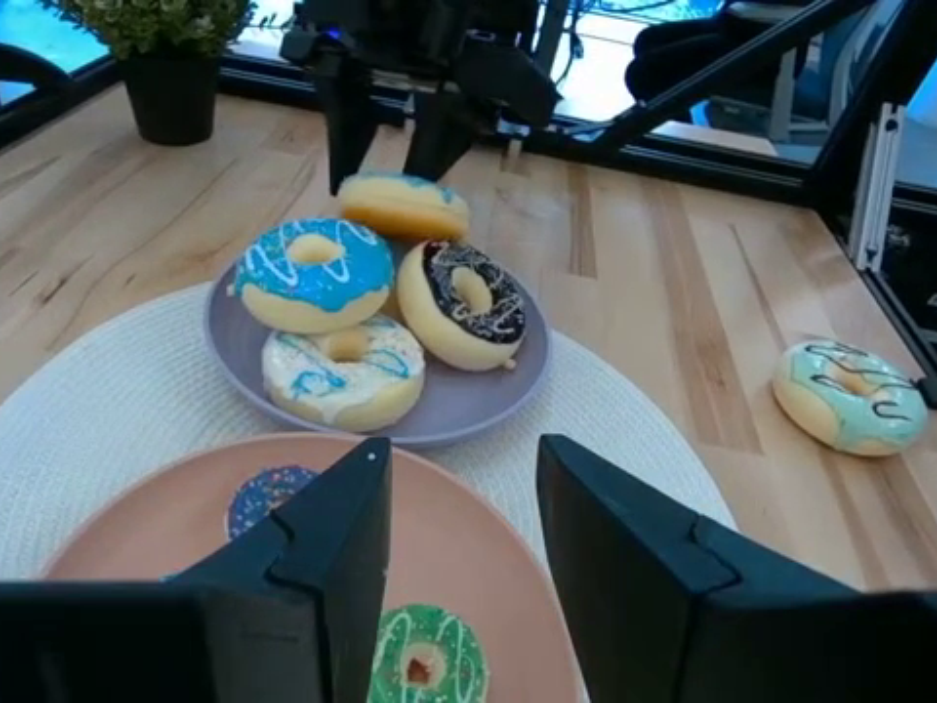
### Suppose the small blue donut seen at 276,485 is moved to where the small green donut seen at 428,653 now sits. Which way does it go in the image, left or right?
right

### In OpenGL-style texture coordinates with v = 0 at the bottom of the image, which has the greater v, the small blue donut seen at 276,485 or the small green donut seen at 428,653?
the small blue donut

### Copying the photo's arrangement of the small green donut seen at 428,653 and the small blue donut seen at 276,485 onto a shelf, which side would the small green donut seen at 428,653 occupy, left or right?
right

